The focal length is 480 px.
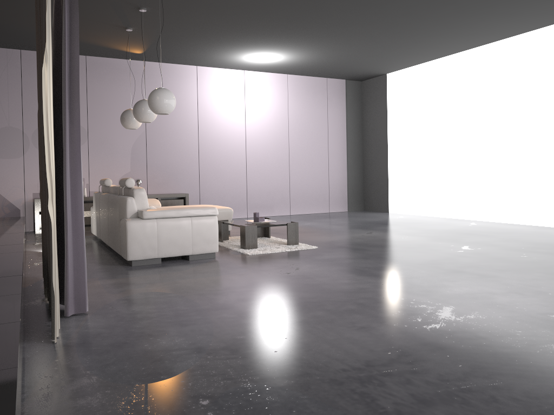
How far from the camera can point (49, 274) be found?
9.26ft

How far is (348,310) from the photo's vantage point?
2.98 m

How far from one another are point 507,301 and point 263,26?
16.8 ft

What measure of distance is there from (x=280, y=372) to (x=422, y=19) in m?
5.94

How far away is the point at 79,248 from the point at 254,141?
23.0ft

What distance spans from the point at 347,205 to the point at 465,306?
25.9 feet

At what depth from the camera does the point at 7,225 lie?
5963 mm

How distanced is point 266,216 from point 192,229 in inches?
203

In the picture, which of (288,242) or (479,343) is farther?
(288,242)

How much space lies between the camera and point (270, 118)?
9991 mm

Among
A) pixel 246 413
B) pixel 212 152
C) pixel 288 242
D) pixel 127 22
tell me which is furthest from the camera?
pixel 212 152

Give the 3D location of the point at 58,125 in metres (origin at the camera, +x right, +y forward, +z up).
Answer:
(-1.52, 3.34, 0.41)

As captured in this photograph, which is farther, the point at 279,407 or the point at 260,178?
the point at 260,178

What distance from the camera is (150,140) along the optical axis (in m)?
8.84

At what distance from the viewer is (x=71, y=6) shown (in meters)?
2.91

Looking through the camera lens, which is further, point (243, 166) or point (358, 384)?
point (243, 166)

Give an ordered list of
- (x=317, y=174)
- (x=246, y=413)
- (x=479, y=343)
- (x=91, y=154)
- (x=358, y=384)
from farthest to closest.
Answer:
(x=317, y=174)
(x=91, y=154)
(x=479, y=343)
(x=358, y=384)
(x=246, y=413)

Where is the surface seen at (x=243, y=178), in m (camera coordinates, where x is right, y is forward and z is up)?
(-0.69, 9.71, 0.12)

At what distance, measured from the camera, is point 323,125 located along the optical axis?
10597 millimetres

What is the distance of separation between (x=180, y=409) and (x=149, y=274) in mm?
2578

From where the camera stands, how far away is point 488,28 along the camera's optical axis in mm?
7185

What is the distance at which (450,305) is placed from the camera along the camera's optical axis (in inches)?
120

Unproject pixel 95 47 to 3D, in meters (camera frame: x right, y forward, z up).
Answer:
(-2.95, 7.80, 2.23)
